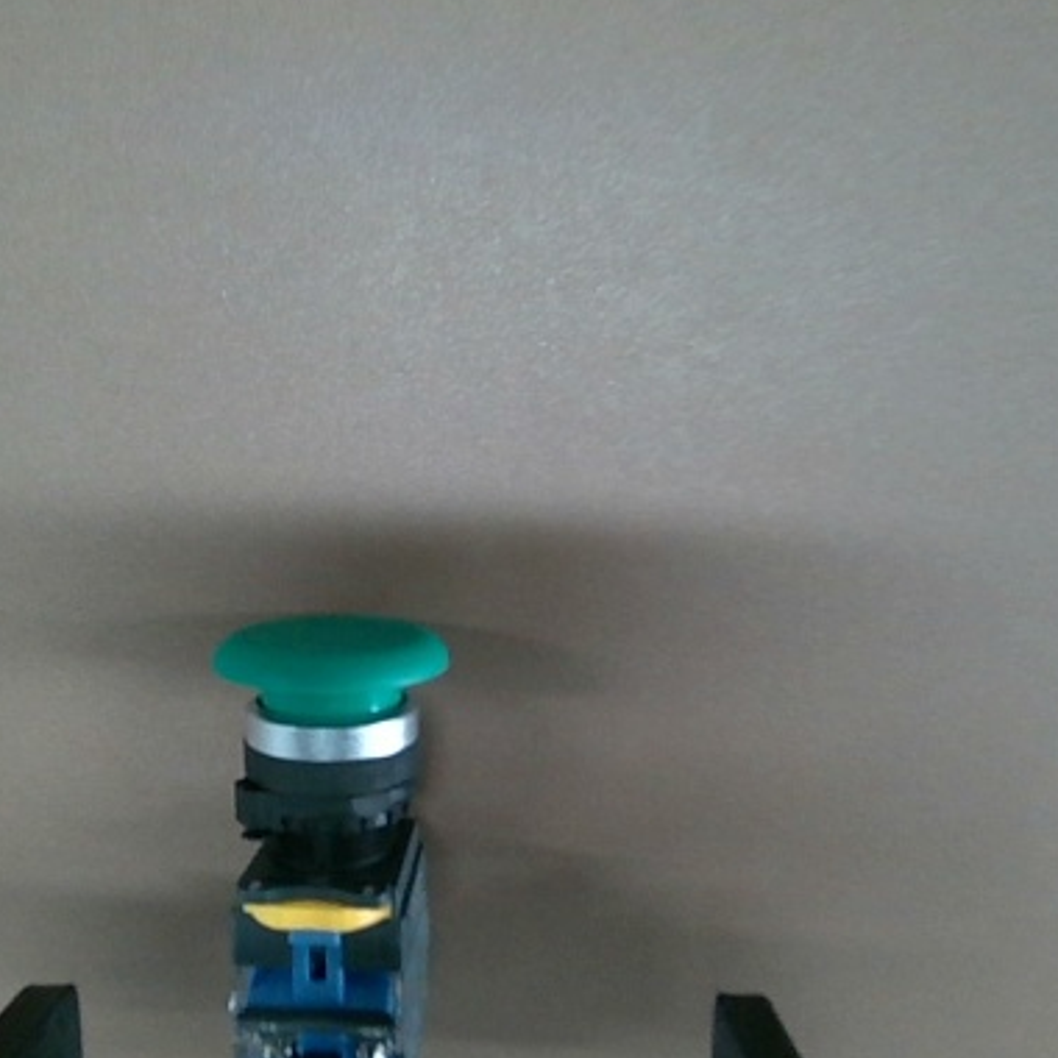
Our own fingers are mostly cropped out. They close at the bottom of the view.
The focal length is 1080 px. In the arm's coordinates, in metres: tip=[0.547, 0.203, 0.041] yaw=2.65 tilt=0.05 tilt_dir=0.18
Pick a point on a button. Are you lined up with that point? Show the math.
Button: at (327, 847)
Spot straight below the gripper: (415, 973)
Error right in the picture ≈ -0.014 m
Error up in the picture ≈ 0.021 m
Picture right, in the arm's axes = (cos(yaw), sin(yaw)) = (cos(2.65), sin(2.65)) = (-0.882, 0.472)
Picture up, in the arm's axes = (-sin(yaw), cos(yaw)) = (-0.472, -0.882)
Move = error right × picture right + error up × picture up = -0.014 × (-0.882, 0.472) + 0.021 × (-0.472, -0.882) = (0.002, -0.025) m
New position = tip + move = (0.547, 0.203) + (0.002, -0.025) = (0.549, 0.178) m
Length of the move = √(0.002² + (-0.025)²) = 0.025 m
Lined up (within 0.02 m)? 0.025 ≥ 0.02, so no
